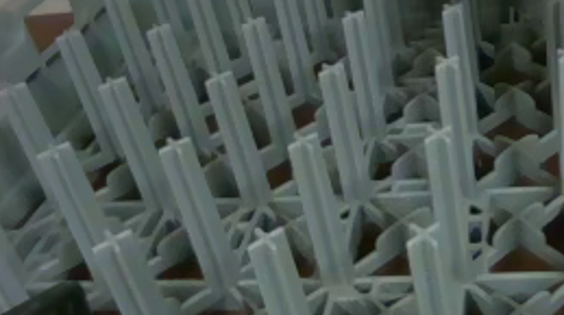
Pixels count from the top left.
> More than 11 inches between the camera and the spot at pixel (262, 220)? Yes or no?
Yes
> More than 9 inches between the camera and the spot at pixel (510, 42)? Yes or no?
Yes
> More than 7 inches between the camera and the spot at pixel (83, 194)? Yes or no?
Yes
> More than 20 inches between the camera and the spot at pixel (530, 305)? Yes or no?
No
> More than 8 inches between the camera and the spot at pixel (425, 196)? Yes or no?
Yes
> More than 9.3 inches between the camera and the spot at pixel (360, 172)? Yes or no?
Yes
